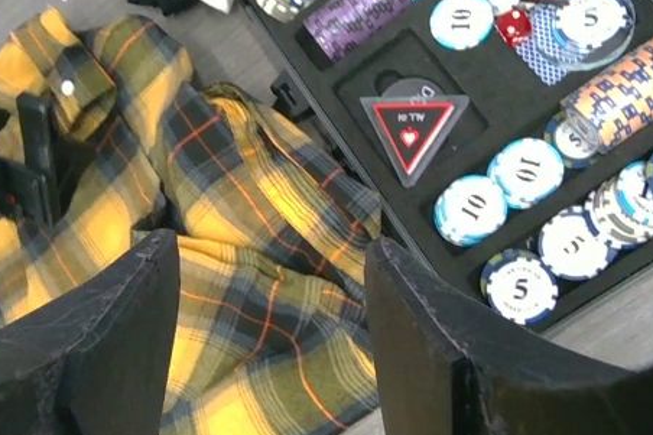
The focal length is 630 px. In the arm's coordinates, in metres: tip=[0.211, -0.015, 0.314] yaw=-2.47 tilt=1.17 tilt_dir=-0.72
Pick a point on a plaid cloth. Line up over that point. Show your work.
Plaid cloth: at (207, 166)
Where the gripper would land: (435, 305)
Error right in the image: about -0.145 m
Error up in the image: about 0.096 m
Image right, in the arm's axes = (cos(yaw), sin(yaw)) = (cos(-2.47), sin(-2.47)) = (-0.783, -0.622)
Image up, in the arm's axes = (-sin(yaw), cos(yaw)) = (0.622, -0.783)
Move = error right * image right + error up * image up = -0.145 * (-0.783, -0.622) + 0.096 * (0.622, -0.783) = (0.173, 0.015) m
Target = tip + move = (0.211, -0.015) + (0.173, 0.015) = (0.384, 0.000) m
Length of the move = sqrt(0.173^2 + 0.015^2) = 0.174 m
Already lined up (within 0.02 m)? 0.174 >= 0.02, so no
